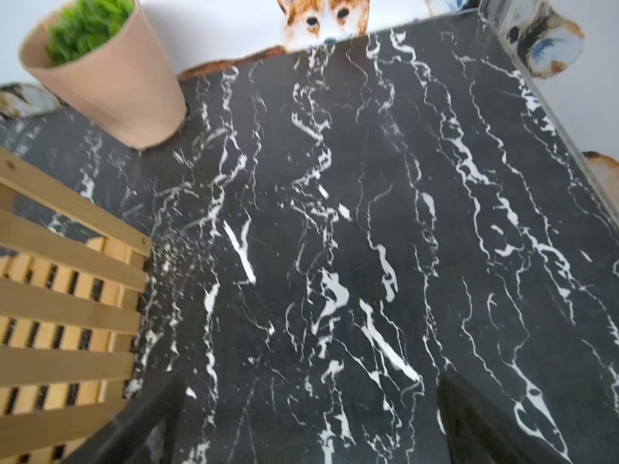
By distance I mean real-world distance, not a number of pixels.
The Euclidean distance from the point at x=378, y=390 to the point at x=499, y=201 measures eight inches.
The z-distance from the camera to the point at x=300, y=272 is ten inches.
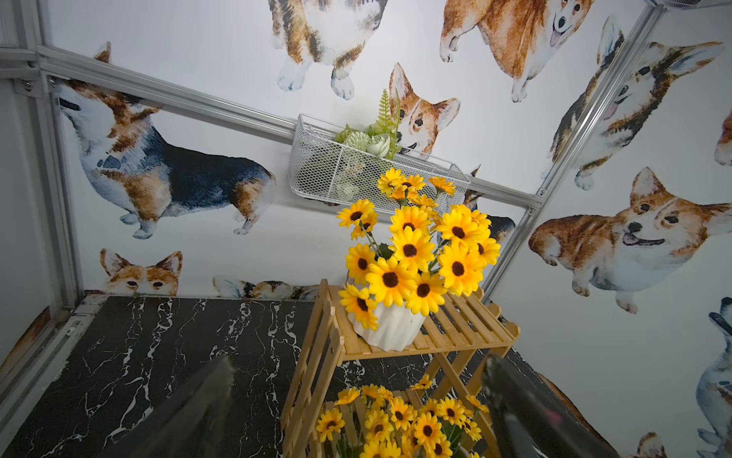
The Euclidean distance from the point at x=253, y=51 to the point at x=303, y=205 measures twelve inches.
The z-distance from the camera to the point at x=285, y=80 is twenty inches.
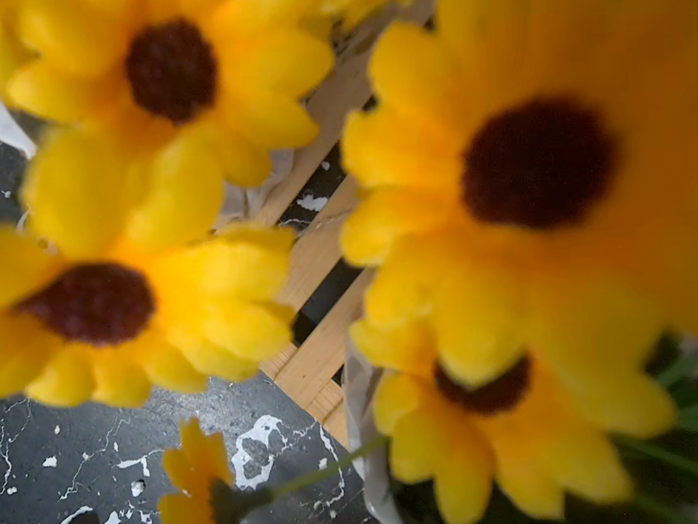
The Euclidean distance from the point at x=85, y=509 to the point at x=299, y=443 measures five inches.
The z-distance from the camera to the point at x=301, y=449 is eight inches.
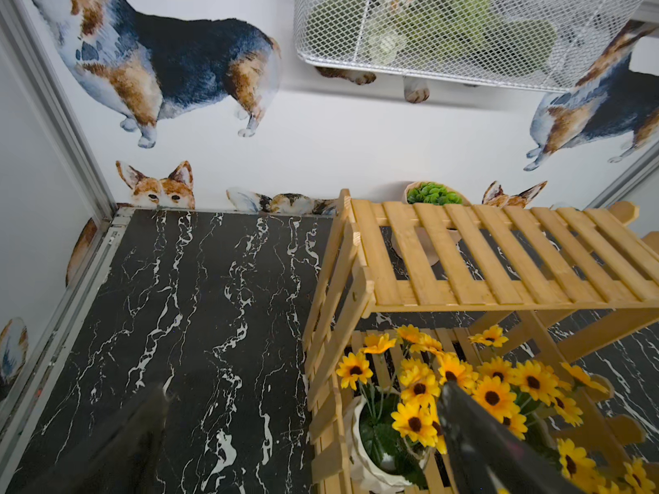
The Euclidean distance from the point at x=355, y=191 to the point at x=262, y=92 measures eleven inches.
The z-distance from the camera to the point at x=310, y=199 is twenty-five inches.
